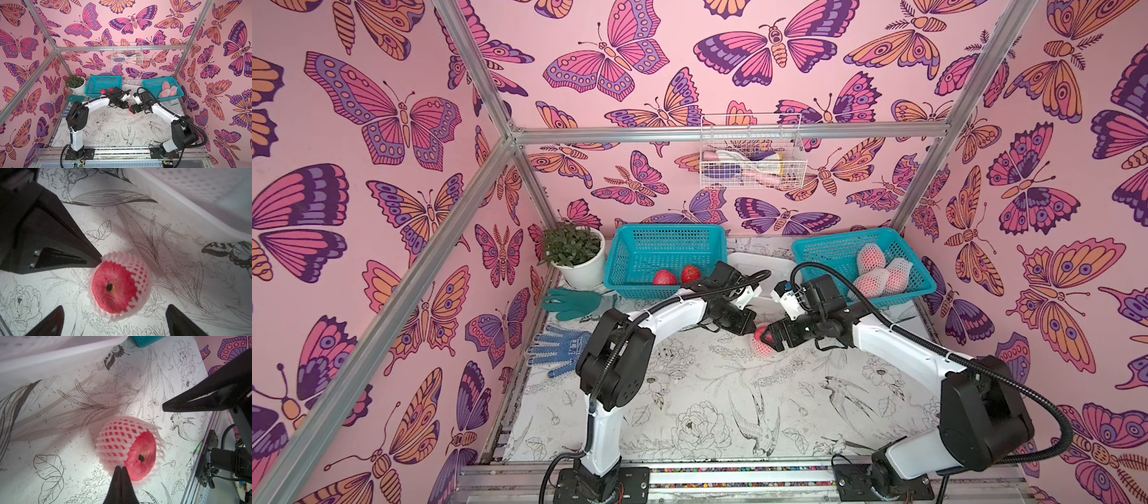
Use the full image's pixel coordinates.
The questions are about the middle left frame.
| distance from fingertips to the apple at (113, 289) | 26 mm |
